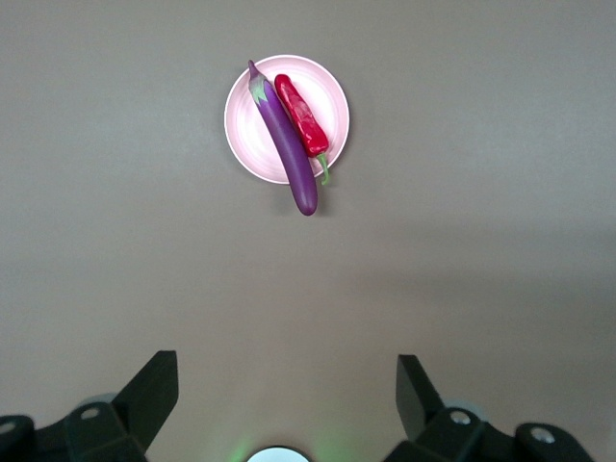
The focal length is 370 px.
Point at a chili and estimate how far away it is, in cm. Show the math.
Position in the image: (303, 117)
Opposite edges: (282, 74), (327, 167)
Apparent size = √((327 - 282)² + (167 - 74)²) = 103 px
Real size ≈ 15.6 cm
Depth = focal length · real size / apparent size = 370 · 15.6 / 103 = 56.0 cm
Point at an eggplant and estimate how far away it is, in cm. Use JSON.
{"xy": [286, 144], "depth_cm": 56.2}
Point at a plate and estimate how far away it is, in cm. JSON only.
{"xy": [242, 119], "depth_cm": 60.8}
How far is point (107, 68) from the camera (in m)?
0.608
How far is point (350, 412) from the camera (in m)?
0.698
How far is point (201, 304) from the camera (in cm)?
67.1
